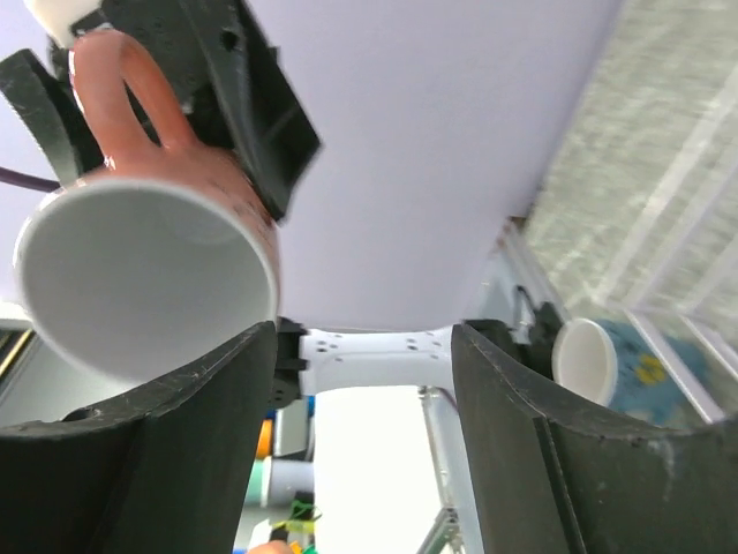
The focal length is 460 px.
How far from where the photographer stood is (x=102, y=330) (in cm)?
15.7

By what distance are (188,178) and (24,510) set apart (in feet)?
0.367

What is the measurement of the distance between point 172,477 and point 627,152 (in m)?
0.573

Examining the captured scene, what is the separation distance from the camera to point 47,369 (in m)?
2.926

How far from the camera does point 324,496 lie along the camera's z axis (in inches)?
75.19

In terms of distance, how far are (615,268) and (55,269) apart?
0.533m

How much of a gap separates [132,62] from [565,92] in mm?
641

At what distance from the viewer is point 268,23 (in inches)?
22.42

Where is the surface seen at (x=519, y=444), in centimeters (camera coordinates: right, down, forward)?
(2.3, 2.8, 7.4)

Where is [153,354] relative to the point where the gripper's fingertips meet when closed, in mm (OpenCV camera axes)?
(-77, 11, 16)

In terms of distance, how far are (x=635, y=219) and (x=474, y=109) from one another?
0.930 feet

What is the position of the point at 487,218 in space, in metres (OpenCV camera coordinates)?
(0.189, -0.096, 0.783)

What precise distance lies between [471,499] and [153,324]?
80.9cm

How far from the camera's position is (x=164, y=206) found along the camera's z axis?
17.9cm

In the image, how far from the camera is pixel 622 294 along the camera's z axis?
50.2cm

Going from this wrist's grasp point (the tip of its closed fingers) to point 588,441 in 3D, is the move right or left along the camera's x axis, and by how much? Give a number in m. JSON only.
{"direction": "right", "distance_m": 0.029}

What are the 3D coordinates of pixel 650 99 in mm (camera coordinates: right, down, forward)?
(297, -190, 488)

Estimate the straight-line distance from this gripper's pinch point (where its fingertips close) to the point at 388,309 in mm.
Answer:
749

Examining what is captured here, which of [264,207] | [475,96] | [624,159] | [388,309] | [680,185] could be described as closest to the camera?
[264,207]

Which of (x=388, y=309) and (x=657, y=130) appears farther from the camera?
(x=388, y=309)

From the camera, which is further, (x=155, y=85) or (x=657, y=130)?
(x=657, y=130)

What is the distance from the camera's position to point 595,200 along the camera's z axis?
0.565m

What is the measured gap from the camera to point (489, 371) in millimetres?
99

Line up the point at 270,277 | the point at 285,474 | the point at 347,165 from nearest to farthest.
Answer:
the point at 270,277, the point at 347,165, the point at 285,474

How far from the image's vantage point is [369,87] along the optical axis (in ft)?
2.061

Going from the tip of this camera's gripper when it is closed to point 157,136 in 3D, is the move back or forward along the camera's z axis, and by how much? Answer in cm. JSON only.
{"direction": "forward", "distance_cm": 3.0}
